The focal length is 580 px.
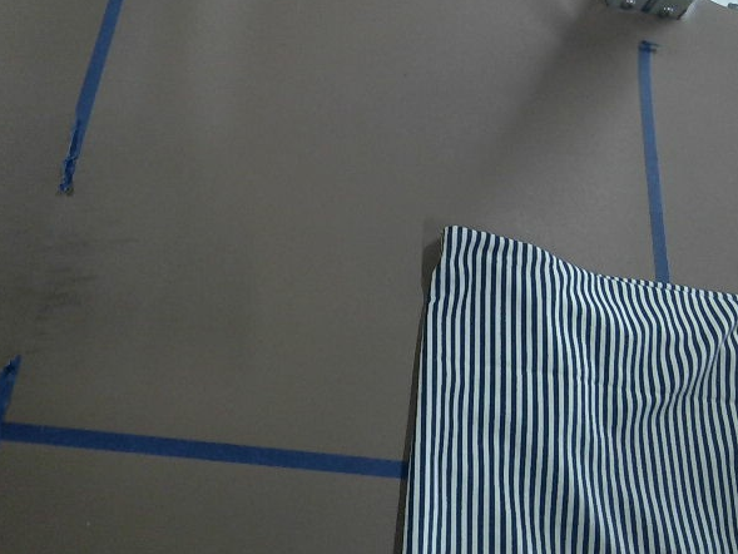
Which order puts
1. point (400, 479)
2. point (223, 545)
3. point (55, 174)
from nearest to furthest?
1. point (223, 545)
2. point (400, 479)
3. point (55, 174)

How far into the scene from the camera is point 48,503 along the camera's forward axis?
299mm

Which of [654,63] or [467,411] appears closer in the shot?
[467,411]

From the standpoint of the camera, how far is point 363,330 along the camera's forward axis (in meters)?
0.36

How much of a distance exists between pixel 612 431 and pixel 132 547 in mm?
282

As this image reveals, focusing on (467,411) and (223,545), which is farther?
(467,411)

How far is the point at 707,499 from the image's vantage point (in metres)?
0.35

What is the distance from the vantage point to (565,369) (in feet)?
1.19

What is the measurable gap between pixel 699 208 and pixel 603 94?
0.11m

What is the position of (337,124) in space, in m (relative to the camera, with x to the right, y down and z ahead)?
(-0.022, -0.105, 0.403)

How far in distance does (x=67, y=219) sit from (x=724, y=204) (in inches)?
17.72

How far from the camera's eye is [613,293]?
0.39 metres

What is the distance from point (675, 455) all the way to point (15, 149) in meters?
0.45

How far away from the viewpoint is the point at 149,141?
1.239ft

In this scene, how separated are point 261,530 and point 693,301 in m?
0.31

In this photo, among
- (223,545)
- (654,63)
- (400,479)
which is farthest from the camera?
(654,63)

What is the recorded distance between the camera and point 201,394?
12.98 inches

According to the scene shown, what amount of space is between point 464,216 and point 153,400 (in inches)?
8.92

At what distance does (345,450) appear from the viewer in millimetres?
331

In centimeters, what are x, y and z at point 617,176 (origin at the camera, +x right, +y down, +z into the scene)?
(17.8, -7.2, 42.4)

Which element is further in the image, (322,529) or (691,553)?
(691,553)

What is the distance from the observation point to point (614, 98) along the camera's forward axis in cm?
44.7

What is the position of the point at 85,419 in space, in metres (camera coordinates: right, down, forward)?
(-0.156, 0.078, 0.316)
